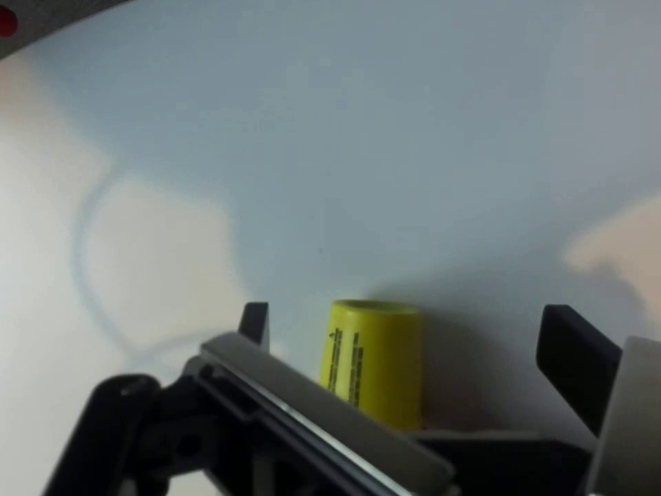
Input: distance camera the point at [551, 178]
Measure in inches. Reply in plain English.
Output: The distance from the camera to the point at [551, 178] is 8.3 inches.
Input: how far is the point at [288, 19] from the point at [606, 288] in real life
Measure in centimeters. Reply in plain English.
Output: The vector from the point at [606, 288] to the point at [288, 19] has a length of 17.6 centimeters.
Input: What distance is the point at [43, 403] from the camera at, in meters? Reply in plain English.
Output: The depth of the point at [43, 403] is 0.263 meters.
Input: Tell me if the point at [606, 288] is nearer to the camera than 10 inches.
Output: Yes.
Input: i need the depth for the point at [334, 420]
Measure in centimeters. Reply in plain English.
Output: The point at [334, 420] is at a depth of 8.7 centimeters.
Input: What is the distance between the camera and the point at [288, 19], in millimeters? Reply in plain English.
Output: The point at [288, 19] sits 218 millimeters from the camera.
